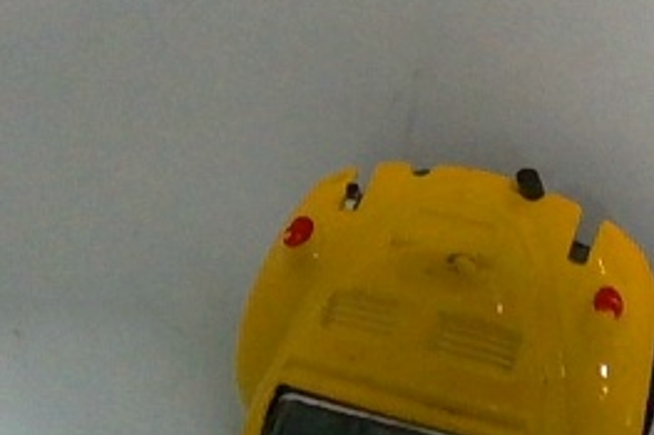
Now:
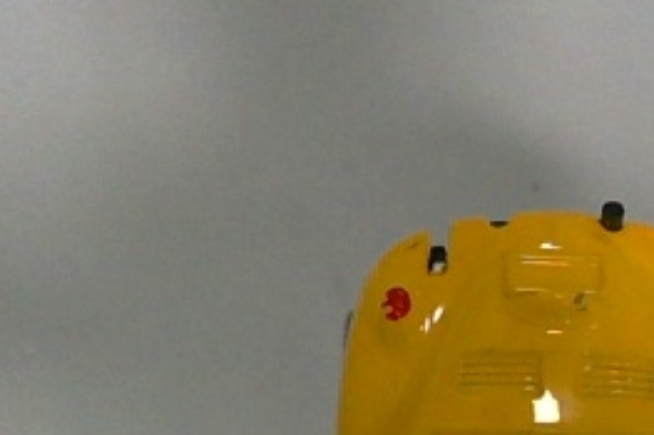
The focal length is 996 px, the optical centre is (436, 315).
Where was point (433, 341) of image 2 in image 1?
moved
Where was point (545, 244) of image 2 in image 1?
moved
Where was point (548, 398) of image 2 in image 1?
moved
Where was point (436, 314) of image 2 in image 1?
moved
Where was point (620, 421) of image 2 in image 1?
moved
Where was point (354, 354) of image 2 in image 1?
moved
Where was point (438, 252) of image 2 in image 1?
moved
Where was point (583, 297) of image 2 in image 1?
moved
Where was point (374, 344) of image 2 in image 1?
moved
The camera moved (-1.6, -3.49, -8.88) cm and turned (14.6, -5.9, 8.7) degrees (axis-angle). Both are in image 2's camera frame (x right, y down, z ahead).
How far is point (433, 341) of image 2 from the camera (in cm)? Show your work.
Match in image 1: it moved, so can't triangulate
Depth by eye ≈ 9.7 cm
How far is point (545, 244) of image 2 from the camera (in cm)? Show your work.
Match in image 1: it moved, so can't triangulate
Depth by eye ≈ 9.8 cm
